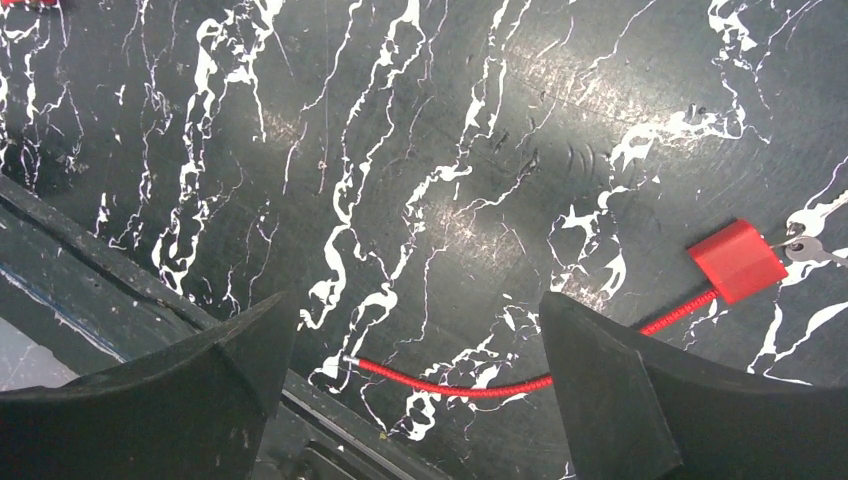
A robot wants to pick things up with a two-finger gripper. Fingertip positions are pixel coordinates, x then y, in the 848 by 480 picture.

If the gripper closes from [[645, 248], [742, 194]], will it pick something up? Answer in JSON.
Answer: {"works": false, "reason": "misses"}

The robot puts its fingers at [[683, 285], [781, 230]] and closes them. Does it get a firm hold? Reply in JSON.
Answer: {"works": true}

